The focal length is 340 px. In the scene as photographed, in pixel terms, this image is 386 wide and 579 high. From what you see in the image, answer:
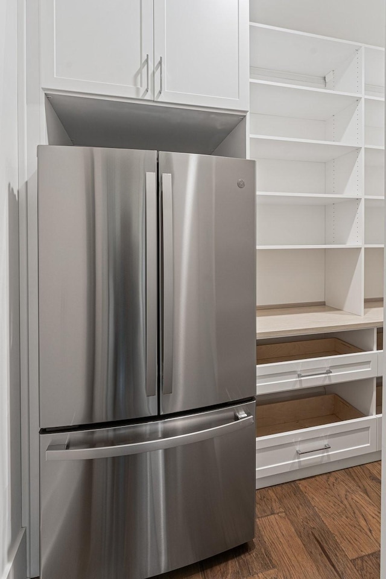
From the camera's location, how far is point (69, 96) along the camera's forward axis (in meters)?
1.28

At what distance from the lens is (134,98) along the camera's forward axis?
4.37ft

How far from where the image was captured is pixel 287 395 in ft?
7.48

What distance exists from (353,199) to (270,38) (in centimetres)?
104

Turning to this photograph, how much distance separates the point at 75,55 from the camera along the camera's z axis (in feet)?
4.12

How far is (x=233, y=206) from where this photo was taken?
1316 millimetres

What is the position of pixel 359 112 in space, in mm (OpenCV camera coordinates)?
(1024, -1091, 2088)

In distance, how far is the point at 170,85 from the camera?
1366mm

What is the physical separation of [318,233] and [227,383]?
1.56m

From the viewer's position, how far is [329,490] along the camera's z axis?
5.93 feet

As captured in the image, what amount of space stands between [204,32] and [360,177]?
4.14 ft

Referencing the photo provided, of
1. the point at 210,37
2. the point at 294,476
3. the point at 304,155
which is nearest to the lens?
the point at 210,37

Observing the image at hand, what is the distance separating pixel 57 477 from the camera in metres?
1.16

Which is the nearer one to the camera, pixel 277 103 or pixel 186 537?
pixel 186 537

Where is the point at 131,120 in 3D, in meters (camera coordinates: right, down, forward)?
(-0.28, -0.76, 1.52)

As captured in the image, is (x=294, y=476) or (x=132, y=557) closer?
(x=132, y=557)

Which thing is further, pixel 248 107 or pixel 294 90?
pixel 294 90

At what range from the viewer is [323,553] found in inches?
56.2

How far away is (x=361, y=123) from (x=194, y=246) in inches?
61.9

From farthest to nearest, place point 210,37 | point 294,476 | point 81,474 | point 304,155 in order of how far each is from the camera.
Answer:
point 304,155, point 294,476, point 210,37, point 81,474

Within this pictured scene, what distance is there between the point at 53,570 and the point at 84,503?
246 millimetres

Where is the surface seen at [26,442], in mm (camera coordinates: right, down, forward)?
(-637, 586, 1293)

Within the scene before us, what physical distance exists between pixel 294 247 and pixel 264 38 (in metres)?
1.17
